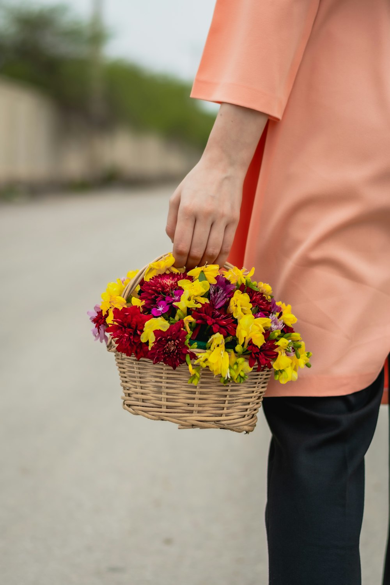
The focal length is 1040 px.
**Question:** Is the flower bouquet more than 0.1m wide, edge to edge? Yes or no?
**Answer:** Yes

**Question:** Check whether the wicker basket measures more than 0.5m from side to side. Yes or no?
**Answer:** No

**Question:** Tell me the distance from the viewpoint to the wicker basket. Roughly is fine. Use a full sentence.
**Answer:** The z-distance from the camera to the wicker basket is 1.4m.

